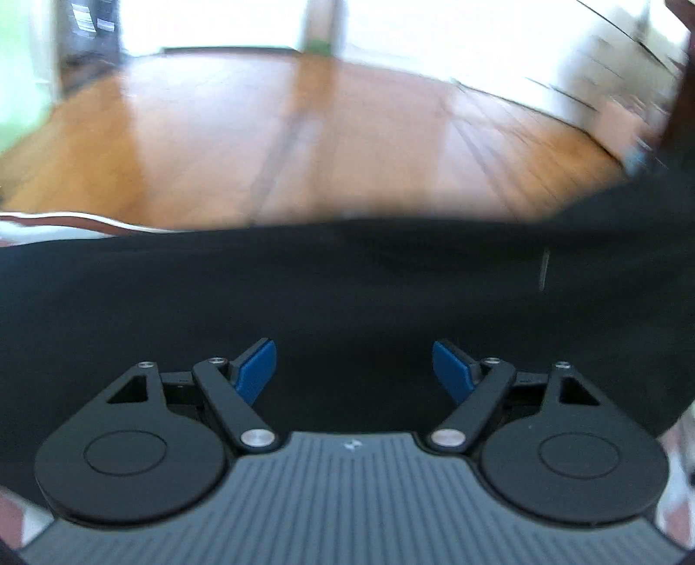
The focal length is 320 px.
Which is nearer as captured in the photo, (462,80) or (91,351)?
(91,351)

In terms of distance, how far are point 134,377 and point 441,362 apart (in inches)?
4.68

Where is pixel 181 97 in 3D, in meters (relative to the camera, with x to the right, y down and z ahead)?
(-0.413, -0.461, 0.598)

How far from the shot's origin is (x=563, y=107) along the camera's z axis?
1.025 metres

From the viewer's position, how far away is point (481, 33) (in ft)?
2.918

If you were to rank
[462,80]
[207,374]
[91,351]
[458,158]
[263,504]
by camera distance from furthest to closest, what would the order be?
[462,80], [458,158], [91,351], [207,374], [263,504]

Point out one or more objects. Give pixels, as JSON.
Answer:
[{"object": "white-and-maroon striped cloth", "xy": [47, 224]}, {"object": "black garment", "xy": [347, 287]}]

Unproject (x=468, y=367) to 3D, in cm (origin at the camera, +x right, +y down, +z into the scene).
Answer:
(4.2, 2.8, 11.0)

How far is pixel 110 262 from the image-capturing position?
244mm

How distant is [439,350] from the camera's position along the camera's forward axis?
0.137 metres

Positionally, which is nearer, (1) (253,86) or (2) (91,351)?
(2) (91,351)

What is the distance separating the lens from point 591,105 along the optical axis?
38.42 inches

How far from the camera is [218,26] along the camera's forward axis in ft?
3.341

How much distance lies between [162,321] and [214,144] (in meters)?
0.354

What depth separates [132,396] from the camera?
3.09 inches

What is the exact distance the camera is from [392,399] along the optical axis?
0.219m

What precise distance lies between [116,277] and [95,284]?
0.083ft

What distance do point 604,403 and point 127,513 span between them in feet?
0.365
